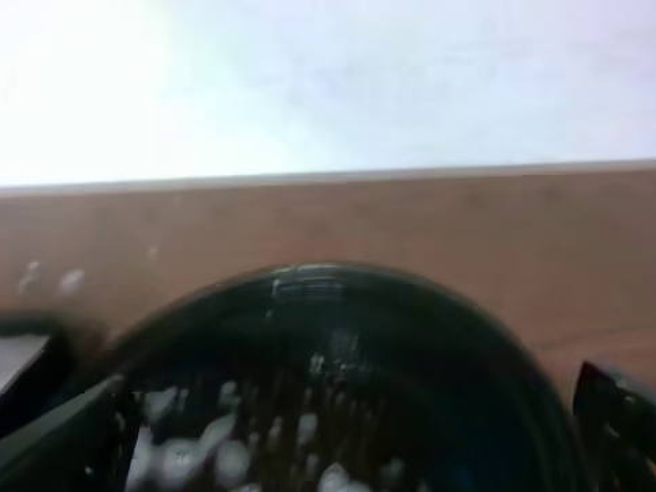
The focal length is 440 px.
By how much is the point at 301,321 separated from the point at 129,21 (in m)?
0.47

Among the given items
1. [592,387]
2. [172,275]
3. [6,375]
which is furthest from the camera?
[172,275]

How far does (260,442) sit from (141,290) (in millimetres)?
243

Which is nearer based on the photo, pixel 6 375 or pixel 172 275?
pixel 6 375

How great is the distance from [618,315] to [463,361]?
0.458 ft

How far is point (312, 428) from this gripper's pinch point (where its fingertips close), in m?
0.21

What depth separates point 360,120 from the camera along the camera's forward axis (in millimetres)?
579

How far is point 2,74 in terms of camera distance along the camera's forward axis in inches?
25.93

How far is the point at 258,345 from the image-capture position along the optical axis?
14.28 inches

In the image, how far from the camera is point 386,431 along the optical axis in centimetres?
28.1

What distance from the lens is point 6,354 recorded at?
1.291ft

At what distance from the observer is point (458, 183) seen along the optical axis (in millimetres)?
569

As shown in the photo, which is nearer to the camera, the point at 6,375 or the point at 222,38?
the point at 6,375

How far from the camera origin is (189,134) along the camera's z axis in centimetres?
64.7

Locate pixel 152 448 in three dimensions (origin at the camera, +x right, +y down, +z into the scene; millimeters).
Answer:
(-117, 135, 298)

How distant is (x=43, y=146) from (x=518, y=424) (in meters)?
0.78

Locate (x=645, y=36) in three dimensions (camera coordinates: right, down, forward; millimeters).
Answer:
(367, -242, 493)

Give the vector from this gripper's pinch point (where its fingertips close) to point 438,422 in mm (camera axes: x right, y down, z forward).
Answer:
(67, 79, 186)

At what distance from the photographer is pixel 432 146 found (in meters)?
0.60

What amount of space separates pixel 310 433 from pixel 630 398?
9.52 inches

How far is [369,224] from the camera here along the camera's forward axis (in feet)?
1.67

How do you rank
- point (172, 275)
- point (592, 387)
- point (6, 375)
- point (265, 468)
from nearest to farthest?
point (592, 387), point (265, 468), point (6, 375), point (172, 275)

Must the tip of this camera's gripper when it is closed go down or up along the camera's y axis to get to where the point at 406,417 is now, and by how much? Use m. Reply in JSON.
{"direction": "down", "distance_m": 0.077}

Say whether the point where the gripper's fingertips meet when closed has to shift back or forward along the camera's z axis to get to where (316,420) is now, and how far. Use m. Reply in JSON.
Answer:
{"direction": "forward", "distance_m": 0.200}

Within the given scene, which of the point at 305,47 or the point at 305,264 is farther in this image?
the point at 305,47

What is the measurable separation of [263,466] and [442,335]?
0.16m

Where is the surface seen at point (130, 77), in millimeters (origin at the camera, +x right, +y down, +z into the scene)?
(-271, -233, 616)
